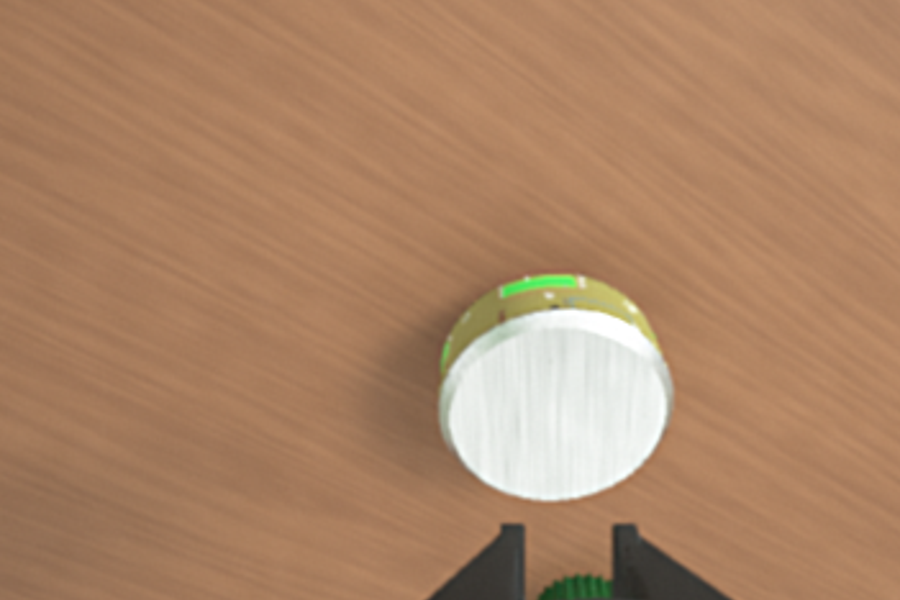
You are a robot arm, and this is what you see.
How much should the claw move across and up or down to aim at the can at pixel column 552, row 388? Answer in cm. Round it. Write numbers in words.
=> Zero centimetres to the left, one centimetre up.
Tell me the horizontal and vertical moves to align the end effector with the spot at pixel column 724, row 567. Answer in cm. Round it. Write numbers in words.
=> Nine centimetres to the right, eleven centimetres down.
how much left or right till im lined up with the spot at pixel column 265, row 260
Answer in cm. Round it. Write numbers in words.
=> Ten centimetres to the left.
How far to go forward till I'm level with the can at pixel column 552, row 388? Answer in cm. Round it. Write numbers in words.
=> Eight centimetres.
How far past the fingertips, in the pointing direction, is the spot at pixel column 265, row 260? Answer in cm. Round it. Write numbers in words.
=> Ten centimetres.
